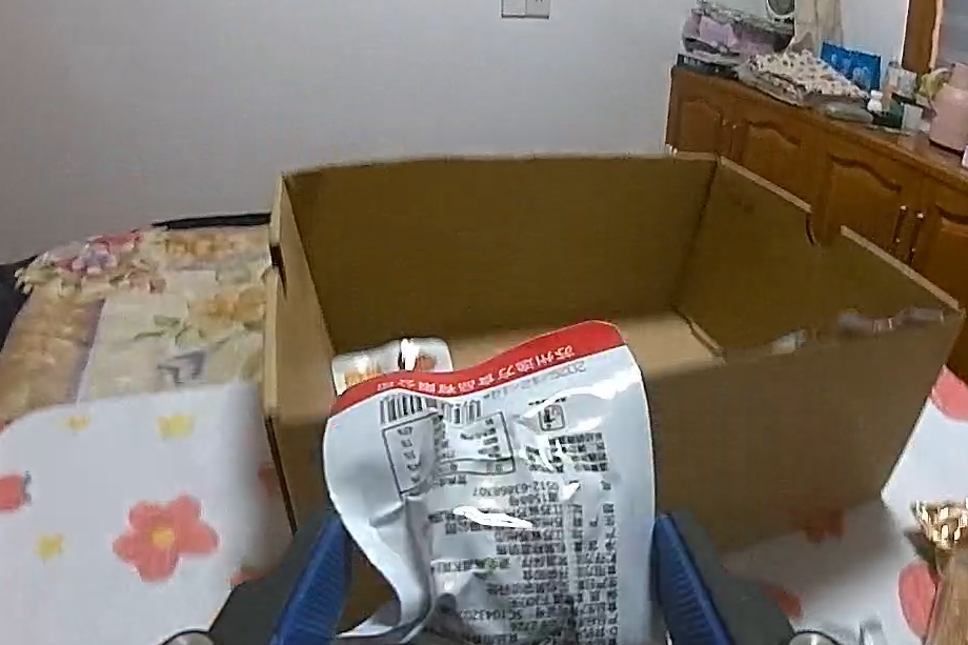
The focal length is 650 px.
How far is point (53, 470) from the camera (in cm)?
30.3
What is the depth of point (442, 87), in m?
1.986
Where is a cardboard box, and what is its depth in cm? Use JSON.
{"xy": [700, 259], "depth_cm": 46.0}
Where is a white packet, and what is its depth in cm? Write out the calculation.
Position in the image: (496, 491)
Edges: (350, 535), (651, 525)
Size in the image = √((651 - 350)² + (535 - 525)²) = 301 px
Real size ≈ 5.5 cm
Distance = focal length · real size / size in the image = 650 · 5.5 / 301 = 11.9 cm
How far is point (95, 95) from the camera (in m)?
1.586
